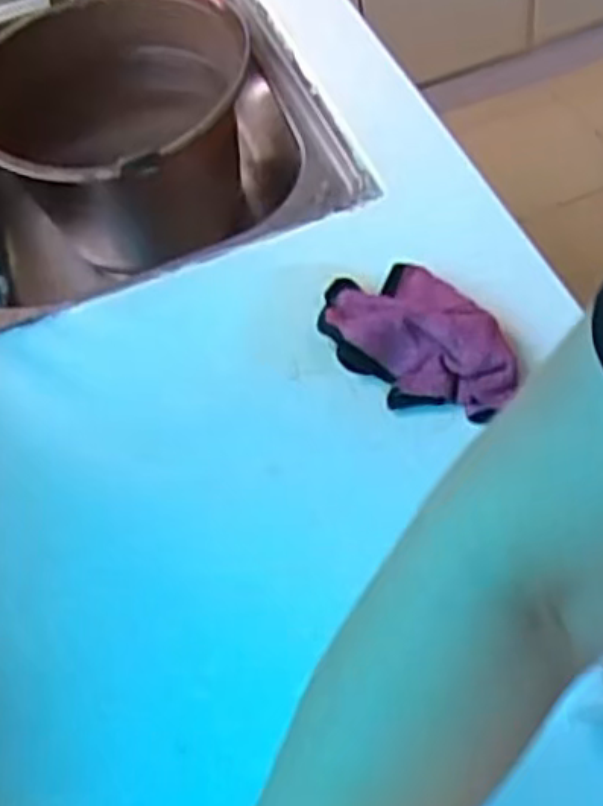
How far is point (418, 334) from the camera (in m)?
0.674
